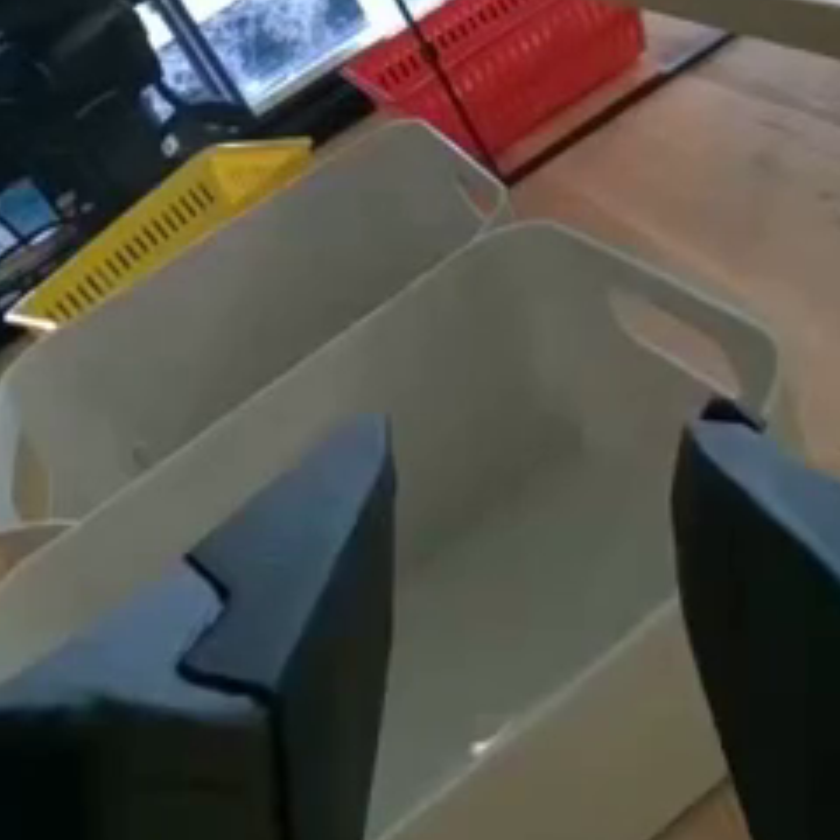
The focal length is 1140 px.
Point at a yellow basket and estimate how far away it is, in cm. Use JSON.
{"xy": [229, 176], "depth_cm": 61.6}
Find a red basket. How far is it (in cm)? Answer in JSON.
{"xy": [533, 43], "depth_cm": 58.1}
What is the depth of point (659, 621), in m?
0.200
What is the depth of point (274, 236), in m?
0.455
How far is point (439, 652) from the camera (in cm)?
32.5
